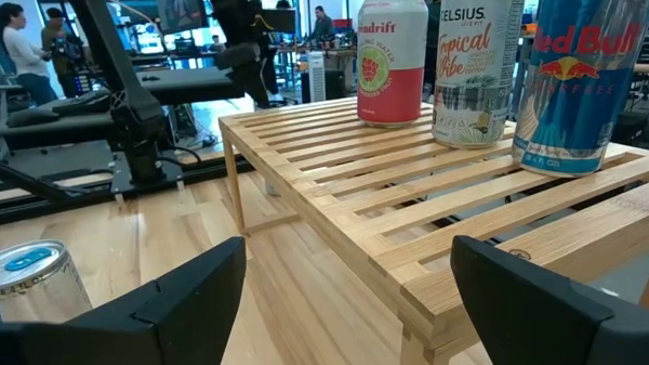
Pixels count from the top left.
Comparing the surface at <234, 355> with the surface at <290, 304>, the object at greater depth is the surface at <290, 304>.
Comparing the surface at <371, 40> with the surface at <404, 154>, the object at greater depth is the surface at <371, 40>.
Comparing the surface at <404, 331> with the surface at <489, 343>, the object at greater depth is the surface at <404, 331>.
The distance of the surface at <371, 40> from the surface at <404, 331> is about 262 mm.
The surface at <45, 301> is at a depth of 220 mm.
